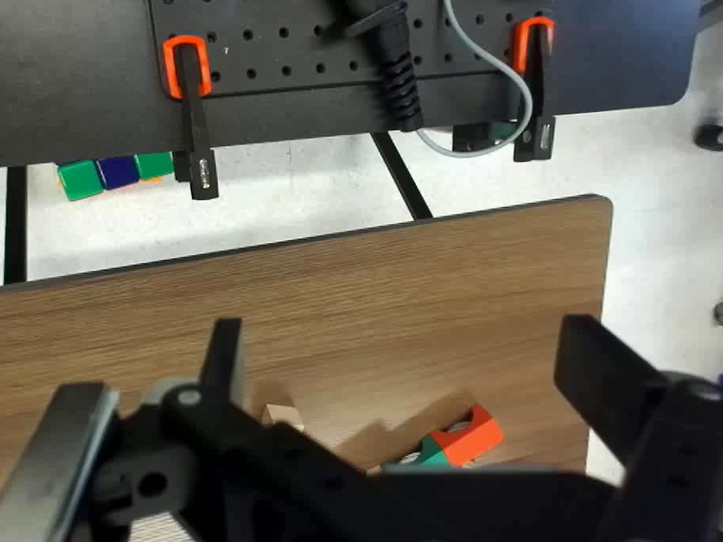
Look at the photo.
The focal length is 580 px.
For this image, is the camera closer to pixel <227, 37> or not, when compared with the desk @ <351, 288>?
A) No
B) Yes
B
